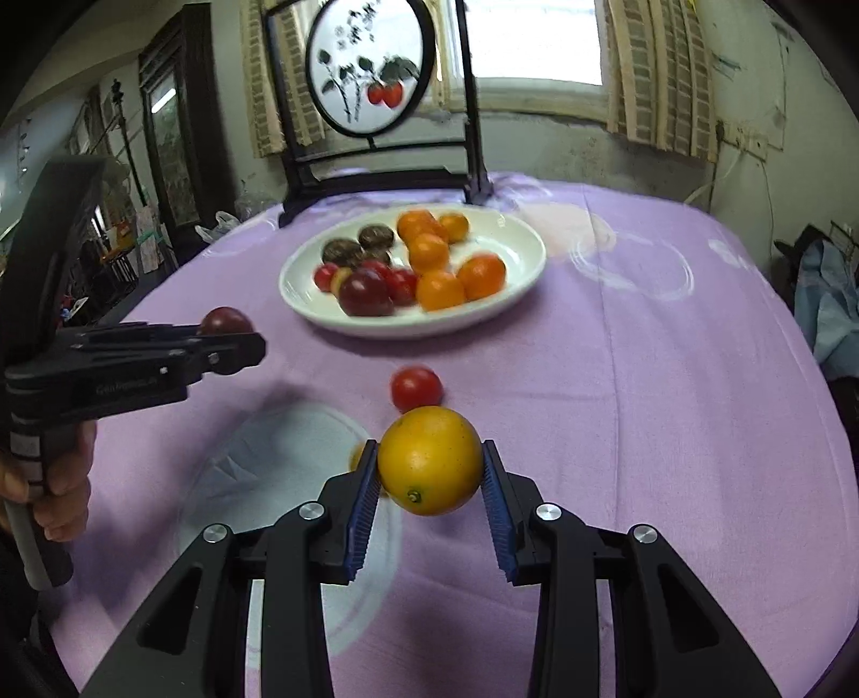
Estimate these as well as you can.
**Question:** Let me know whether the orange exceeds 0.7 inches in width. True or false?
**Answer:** True.

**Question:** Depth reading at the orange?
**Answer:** 3.8 inches.

